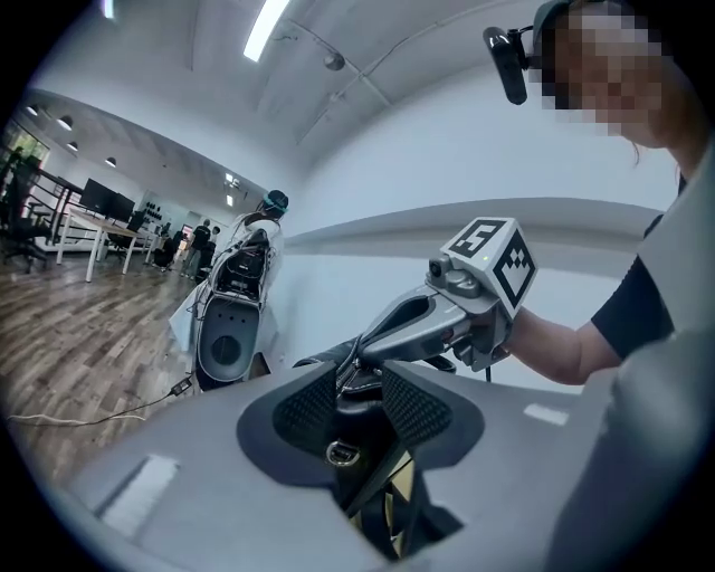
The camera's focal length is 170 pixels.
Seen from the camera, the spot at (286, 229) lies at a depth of 205 cm.
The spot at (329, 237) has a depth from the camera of 139 cm.
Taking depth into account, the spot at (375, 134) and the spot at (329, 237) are 110 cm apart.
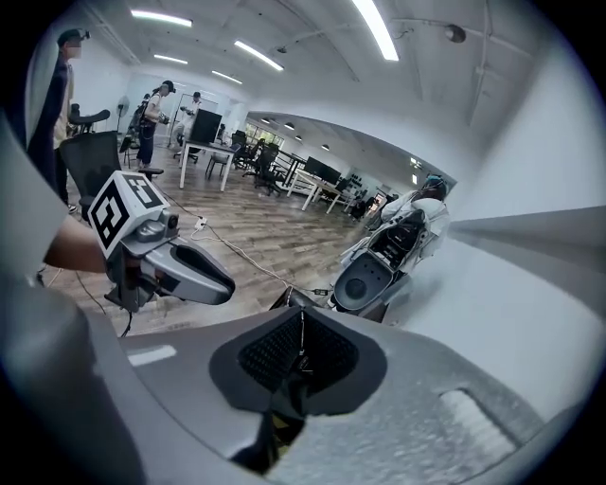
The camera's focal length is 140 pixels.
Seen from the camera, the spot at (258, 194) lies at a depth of 295 cm.
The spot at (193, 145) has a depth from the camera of 152 cm.
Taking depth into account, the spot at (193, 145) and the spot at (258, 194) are 160 cm apart.
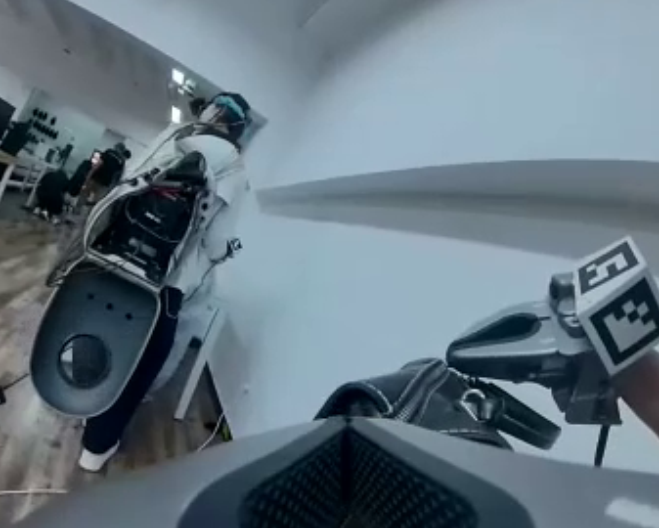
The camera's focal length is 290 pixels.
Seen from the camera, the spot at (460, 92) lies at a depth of 91 cm.
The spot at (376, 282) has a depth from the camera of 107 cm.
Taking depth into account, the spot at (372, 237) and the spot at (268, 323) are 77 cm apart.
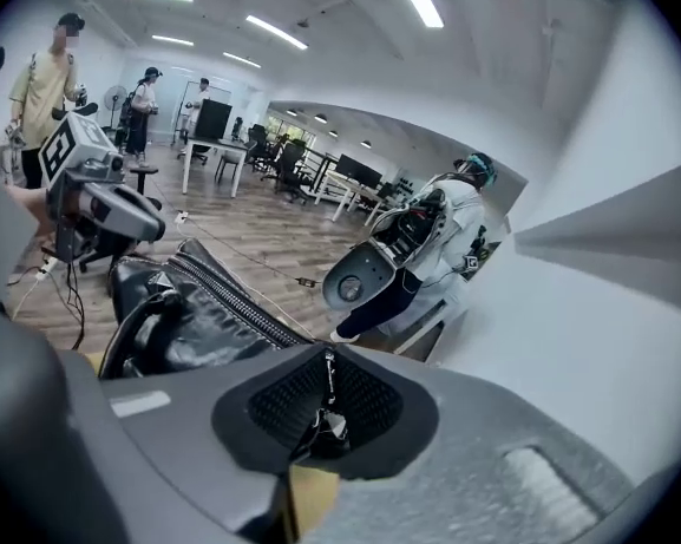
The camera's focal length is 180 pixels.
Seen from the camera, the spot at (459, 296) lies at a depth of 121 cm.
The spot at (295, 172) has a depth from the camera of 315 cm.
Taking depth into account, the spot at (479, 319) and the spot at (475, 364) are 66 cm apart.
